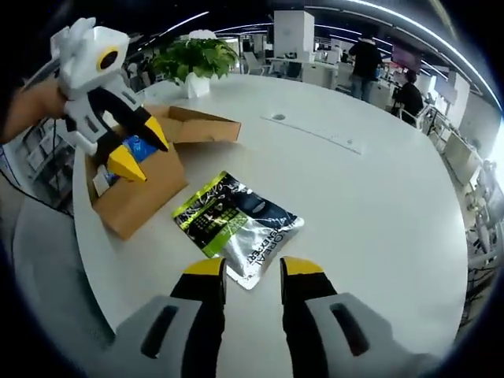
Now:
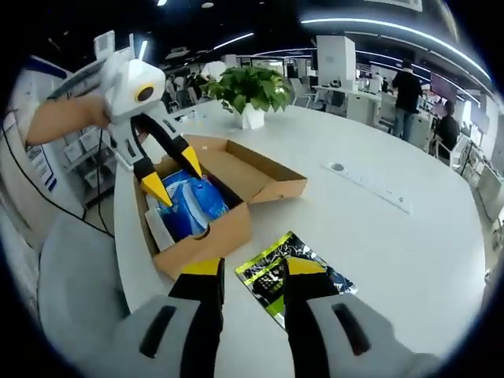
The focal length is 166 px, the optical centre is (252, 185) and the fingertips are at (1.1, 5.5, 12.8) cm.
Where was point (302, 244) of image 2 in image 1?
[236, 182]
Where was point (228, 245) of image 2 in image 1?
[166, 190]
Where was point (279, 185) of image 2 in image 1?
[204, 124]
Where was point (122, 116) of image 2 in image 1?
[81, 90]
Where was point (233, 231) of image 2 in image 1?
[166, 175]
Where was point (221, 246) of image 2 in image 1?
[158, 191]
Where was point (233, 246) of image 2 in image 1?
[171, 192]
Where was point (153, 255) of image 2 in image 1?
[93, 204]
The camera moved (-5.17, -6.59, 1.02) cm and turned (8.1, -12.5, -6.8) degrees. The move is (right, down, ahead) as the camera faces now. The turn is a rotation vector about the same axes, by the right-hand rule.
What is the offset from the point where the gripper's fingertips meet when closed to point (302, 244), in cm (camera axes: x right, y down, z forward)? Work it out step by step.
Match in image 1: (236, 182)
Lens distortion: too large to triangulate
Depth by eye ≈ 26.3 cm
Right of the camera ≈ 8.4 cm
Down from the camera ≈ 10.0 cm
From the fingertips = (right, down, depth) − fingertips = (8.4, 10.0, 26.3) − (1.1, 5.5, 12.8) = (7.3, 4.5, 13.5) cm
Between the fingers? no
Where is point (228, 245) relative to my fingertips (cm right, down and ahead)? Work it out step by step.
Match in image 1: (166, 190)
Lens distortion: too large to triangulate
Depth by eye ≈ 25.1 cm
Right of the camera ≈ -3.8 cm
Down from the camera ≈ 9.5 cm
From the fingertips = (right, down, depth) − fingertips = (-3.8, 9.5, 25.1) − (1.1, 5.5, 12.8) = (-4.9, 4.0, 12.3) cm
Between the fingers? no
